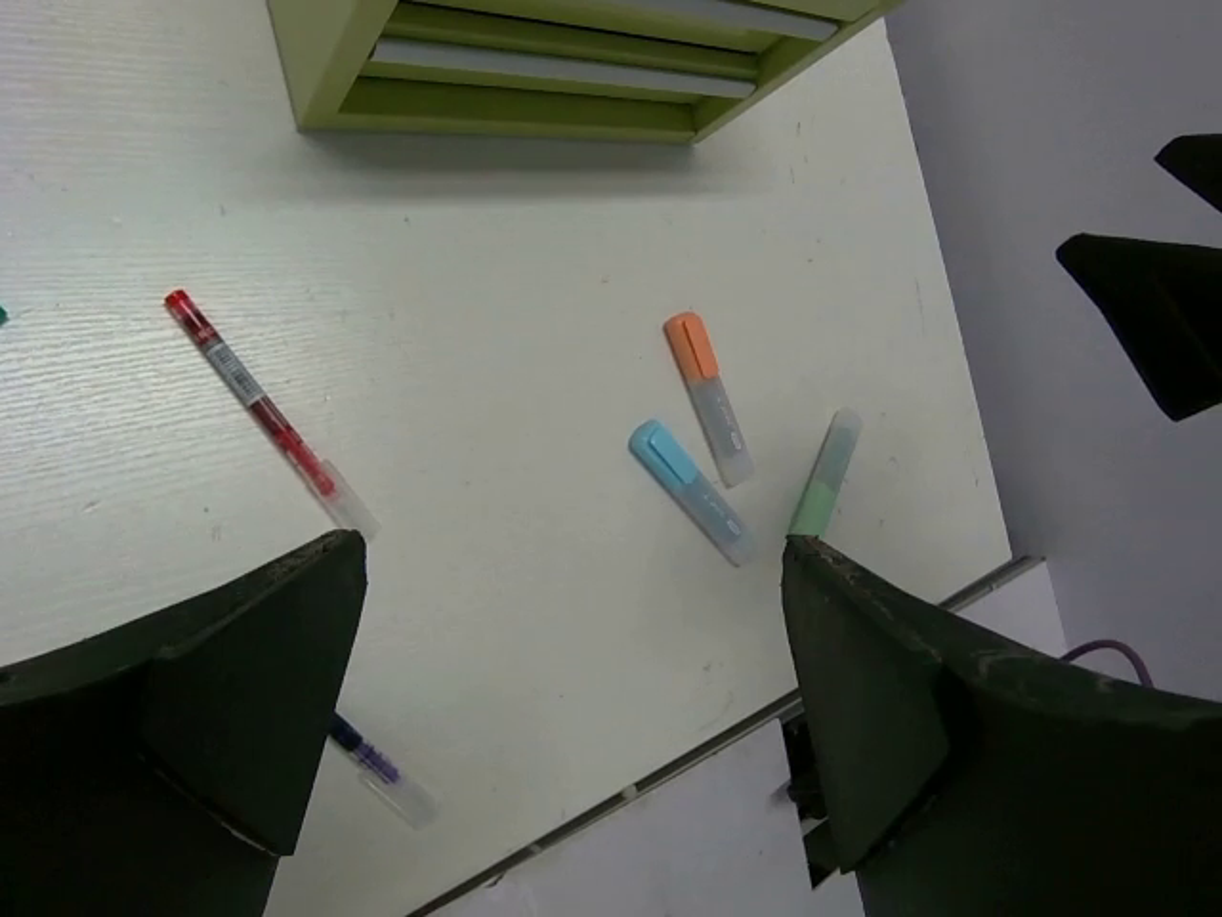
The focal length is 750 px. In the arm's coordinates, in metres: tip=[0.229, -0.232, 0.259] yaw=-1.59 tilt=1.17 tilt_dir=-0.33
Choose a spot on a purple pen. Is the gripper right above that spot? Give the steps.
Purple pen: at (373, 765)
Going straight down, the gripper lands at: (277, 579)
Error right in the image ≈ 0.049 m
Error up in the image ≈ -0.087 m
Image right, in the arm's axes = (cos(yaw), sin(yaw)) = (cos(-1.59), sin(-1.59)) = (-0.019, -1.000)
Image up, in the arm's axes = (-sin(yaw), cos(yaw)) = (1.000, -0.019)
Move = error right · image right + error up · image up = 0.049 · (-0.019, -1.000) + (-0.087) · (1.000, -0.019) = (-0.088, -0.047) m
Goal = tip + move = (0.229, -0.232) + (-0.088, -0.047) = (0.141, -0.279) m
Length of the move = √((-0.088)² + (-0.047)²) = 0.100 m
Lined up (within 0.02 m)? 0.100 ≥ 0.02, so no
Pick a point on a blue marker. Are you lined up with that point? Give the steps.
Blue marker: at (688, 488)
Going straight down, the gripper lands at: (277, 579)
Error right in the image ≈ 0.236 m
Error up in the image ≈ 0.062 m
Image right, in the arm's axes = (cos(yaw), sin(yaw)) = (cos(-1.59), sin(-1.59)) = (-0.019, -1.000)
Image up, in the arm's axes = (-sin(yaw), cos(yaw)) = (1.000, -0.019)
Move = error right · image right + error up · image up = 0.236 · (-0.019, -1.000) + 0.062 · (1.000, -0.019) = (0.058, -0.237) m
Goal = tip + move = (0.229, -0.232) + (0.058, -0.237) = (0.287, -0.469) m
Length of the move = √(0.058² + (-0.237)²) = 0.244 m
Lined up (within 0.02 m)? 0.244 ≥ 0.02, so no
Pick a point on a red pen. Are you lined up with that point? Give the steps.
Red pen: at (258, 405)
Going straight down, the gripper lands at: (277, 579)
Error right in the image ≈ -0.017 m
Error up in the image ≈ 0.079 m
Image right, in the arm's axes = (cos(yaw), sin(yaw)) = (cos(-1.59), sin(-1.59)) = (-0.019, -1.000)
Image up, in the arm's axes = (-sin(yaw), cos(yaw)) = (1.000, -0.019)
Move = error right · image right + error up · image up = -0.017 · (-0.019, -1.000) + 0.079 · (1.000, -0.019) = (0.079, 0.015) m
Goal = tip + move = (0.229, -0.232) + (0.079, 0.015) = (0.308, -0.217) m
Length of the move = √(0.079² + 0.015²) = 0.080 m
Lined up (within 0.02 m)? 0.080 ≥ 0.02, so no
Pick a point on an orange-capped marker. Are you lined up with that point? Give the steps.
Orange-capped marker: at (707, 396)
Going straight down, the gripper lands at: (277, 579)
Error right in the image ≈ 0.256 m
Error up in the image ≈ 0.125 m
Image right, in the arm's axes = (cos(yaw), sin(yaw)) = (cos(-1.59), sin(-1.59)) = (-0.019, -1.000)
Image up, in the arm's axes = (-sin(yaw), cos(yaw)) = (1.000, -0.019)
Move = error right · image right + error up · image up = 0.256 · (-0.019, -1.000) + 0.125 · (1.000, -0.019) = (0.120, -0.258) m
Goal = tip + move = (0.229, -0.232) + (0.120, -0.258) = (0.349, -0.490) m
Length of the move = √(0.120² + (-0.258)²) = 0.285 m
Lined up (within 0.02 m)? 0.285 ≥ 0.02, so no
